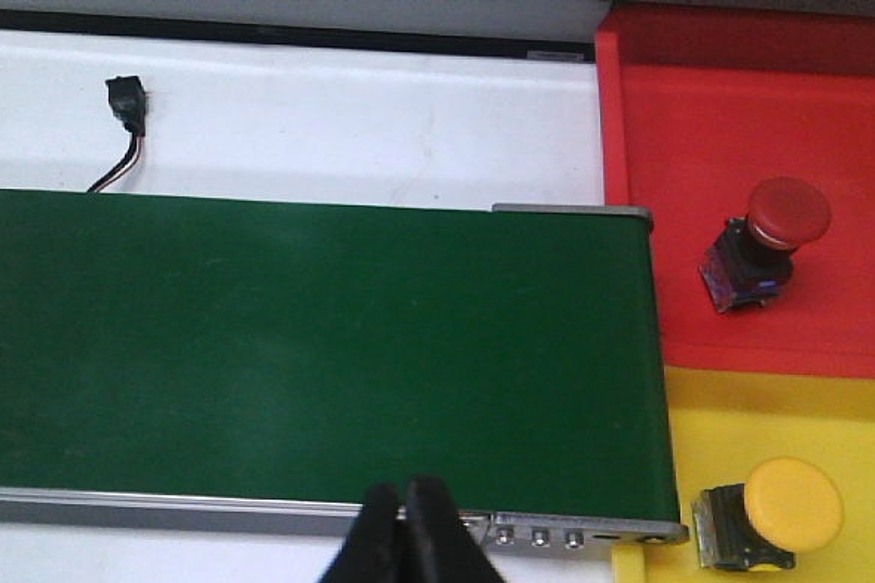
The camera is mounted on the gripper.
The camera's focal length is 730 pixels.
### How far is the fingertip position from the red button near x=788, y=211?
Roughly 313 millimetres

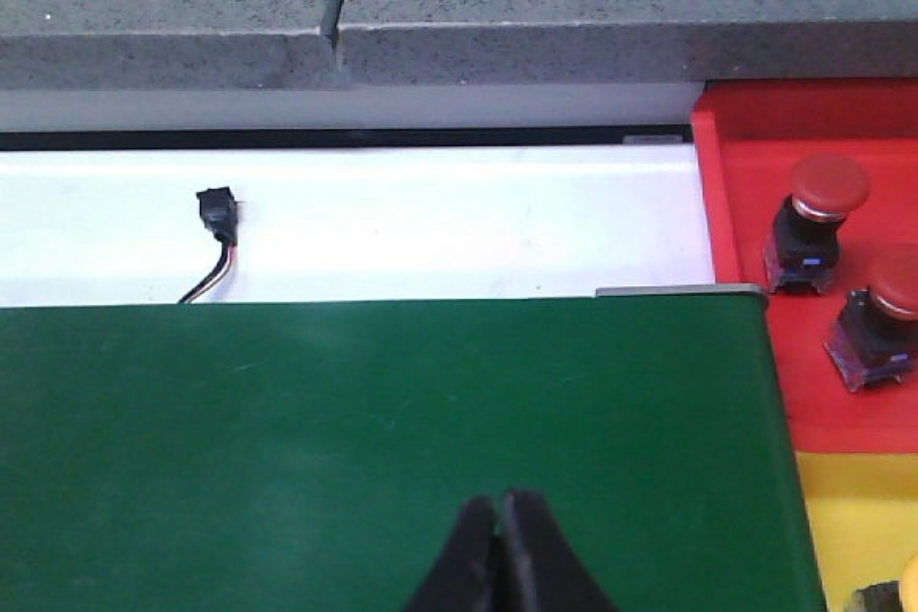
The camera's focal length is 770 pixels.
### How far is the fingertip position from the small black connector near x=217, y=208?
Roughly 417 millimetres

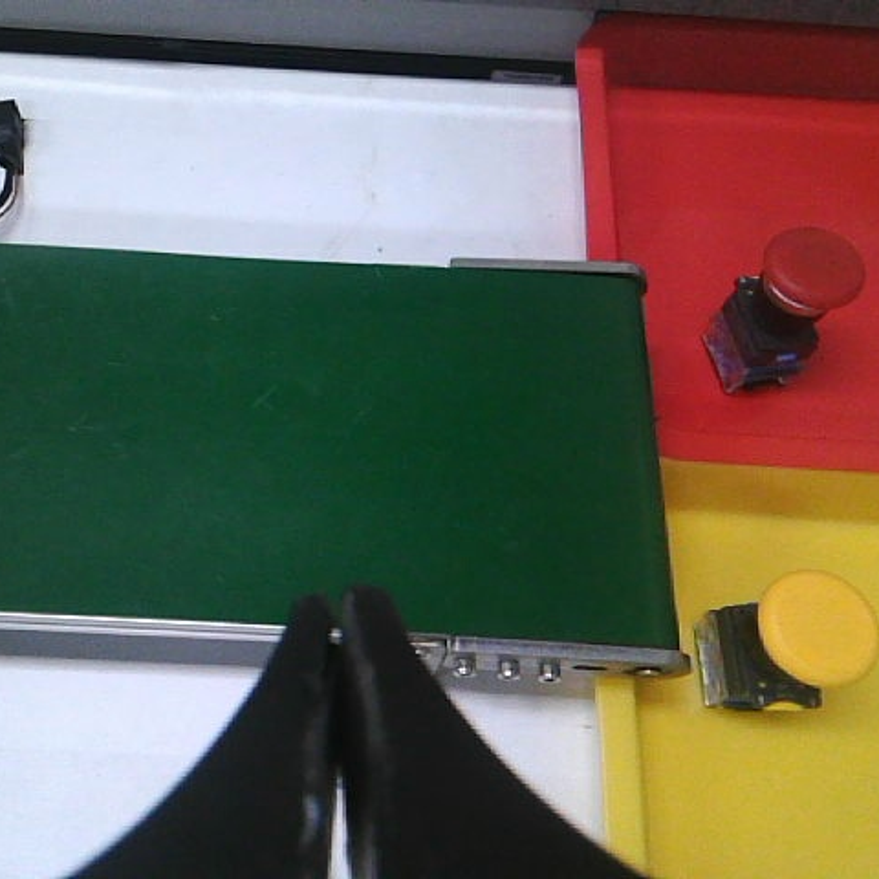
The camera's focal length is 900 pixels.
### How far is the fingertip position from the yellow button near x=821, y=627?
Roughly 237 millimetres

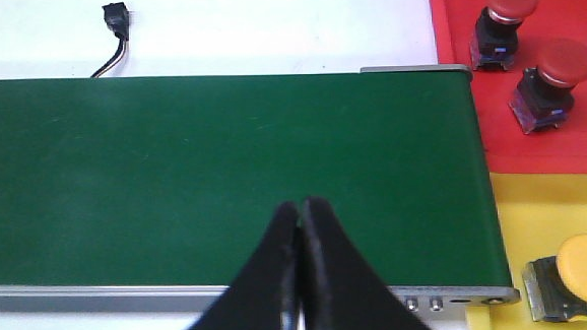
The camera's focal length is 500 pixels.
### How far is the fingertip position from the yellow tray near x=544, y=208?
Roughly 308 millimetres

